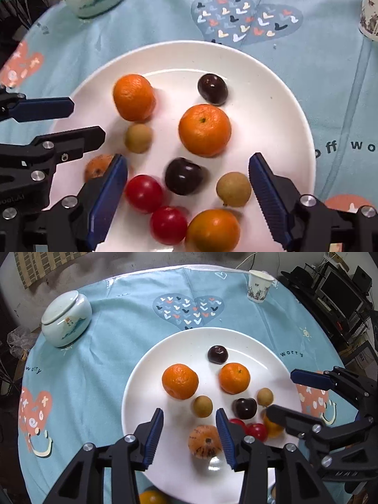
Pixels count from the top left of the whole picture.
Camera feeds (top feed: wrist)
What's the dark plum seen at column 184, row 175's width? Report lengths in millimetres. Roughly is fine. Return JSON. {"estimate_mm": 32}
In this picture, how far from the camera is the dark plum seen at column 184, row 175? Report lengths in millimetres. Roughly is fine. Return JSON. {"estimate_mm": 164}
